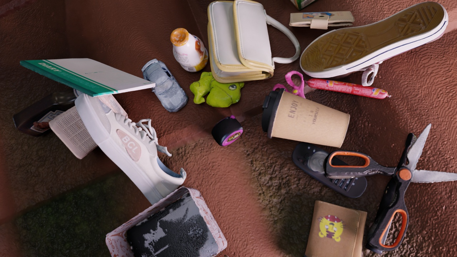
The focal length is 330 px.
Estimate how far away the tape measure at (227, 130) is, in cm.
61.6
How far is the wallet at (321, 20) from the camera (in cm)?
62.3
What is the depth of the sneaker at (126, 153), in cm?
58.8
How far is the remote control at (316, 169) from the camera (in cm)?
58.0
